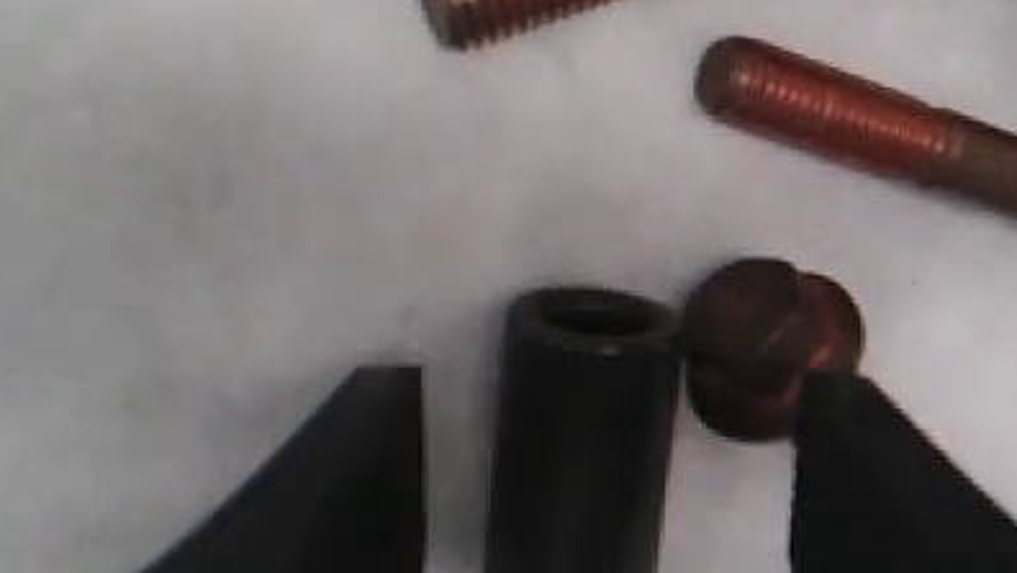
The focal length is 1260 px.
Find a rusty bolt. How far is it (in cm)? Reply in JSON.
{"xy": [766, 322], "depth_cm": 12.1}
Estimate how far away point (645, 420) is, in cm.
11.6
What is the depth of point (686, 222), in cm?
13.0
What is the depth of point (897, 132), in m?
0.128
